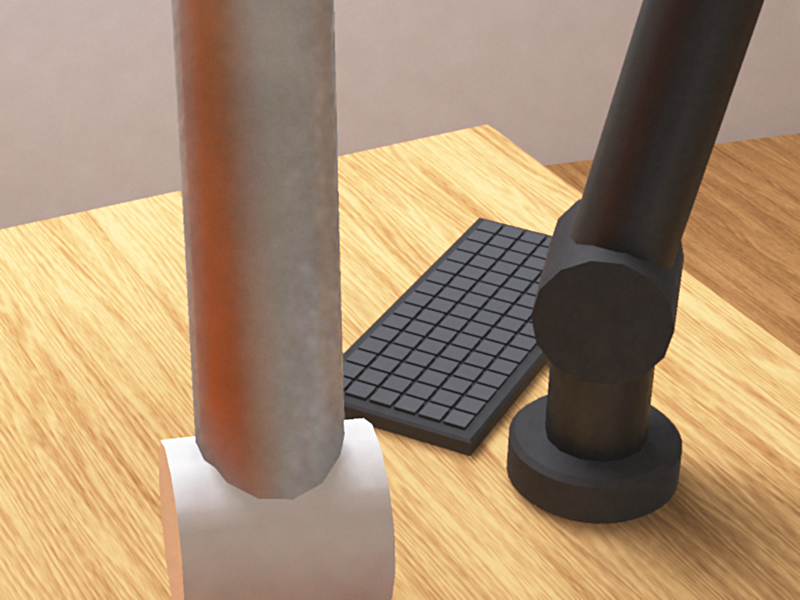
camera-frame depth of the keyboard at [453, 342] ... 142 cm
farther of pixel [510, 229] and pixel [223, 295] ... pixel [510, 229]
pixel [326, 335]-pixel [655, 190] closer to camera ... pixel [326, 335]
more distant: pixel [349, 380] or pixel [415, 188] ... pixel [415, 188]
